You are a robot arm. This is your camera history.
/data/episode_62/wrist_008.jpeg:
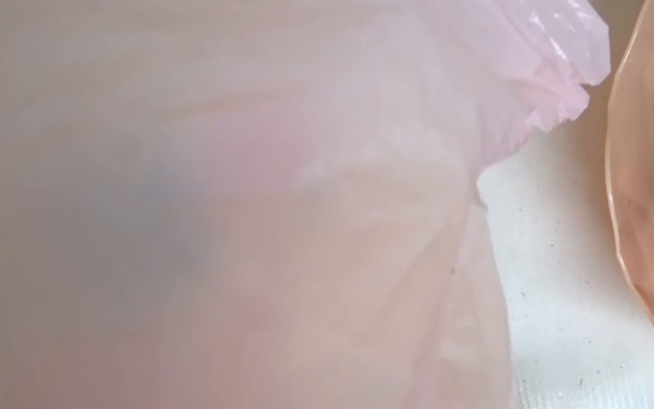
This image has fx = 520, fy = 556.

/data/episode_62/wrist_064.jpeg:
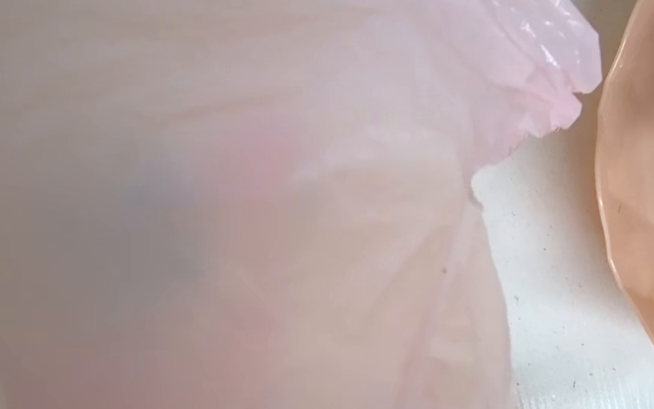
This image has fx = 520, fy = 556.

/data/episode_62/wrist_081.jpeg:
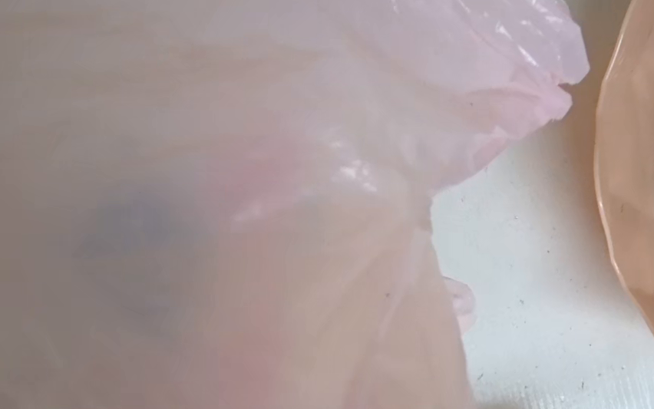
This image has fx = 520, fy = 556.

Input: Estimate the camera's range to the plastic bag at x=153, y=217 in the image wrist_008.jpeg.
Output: Around 267 millimetres.
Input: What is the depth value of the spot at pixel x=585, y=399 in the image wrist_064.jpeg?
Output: Around 283 millimetres.
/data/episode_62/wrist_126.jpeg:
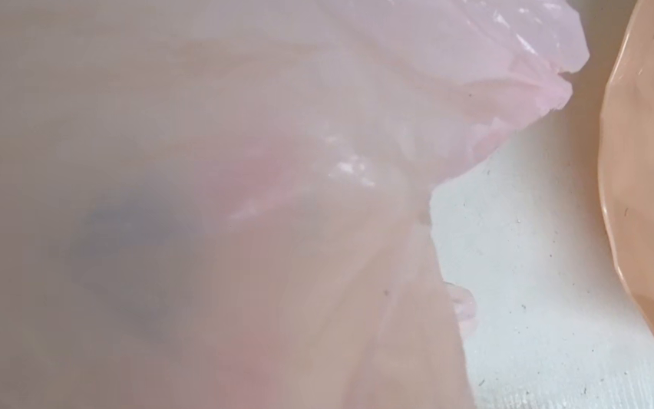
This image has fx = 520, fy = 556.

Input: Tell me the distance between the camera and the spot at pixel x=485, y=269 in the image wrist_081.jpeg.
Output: 282 millimetres.
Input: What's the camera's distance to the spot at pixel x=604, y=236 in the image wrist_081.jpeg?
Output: 290 millimetres or so.
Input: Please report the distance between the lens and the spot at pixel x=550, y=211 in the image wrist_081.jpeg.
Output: 290 millimetres.
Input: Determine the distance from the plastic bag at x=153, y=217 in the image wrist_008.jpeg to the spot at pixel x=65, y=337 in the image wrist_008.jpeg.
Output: approx 59 millimetres
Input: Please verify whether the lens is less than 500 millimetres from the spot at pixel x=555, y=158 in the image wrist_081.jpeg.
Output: yes
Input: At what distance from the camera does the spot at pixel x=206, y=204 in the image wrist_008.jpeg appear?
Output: I'd estimate 270 millimetres.
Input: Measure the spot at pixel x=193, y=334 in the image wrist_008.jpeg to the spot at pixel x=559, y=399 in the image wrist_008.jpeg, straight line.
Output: Roughly 203 millimetres in a straight line.
